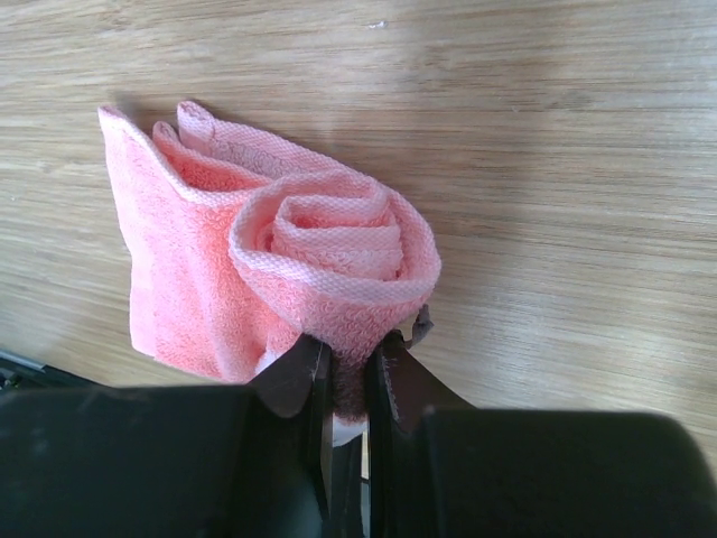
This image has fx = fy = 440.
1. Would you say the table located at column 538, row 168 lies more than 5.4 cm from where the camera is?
yes
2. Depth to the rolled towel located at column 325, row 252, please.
4.7 in
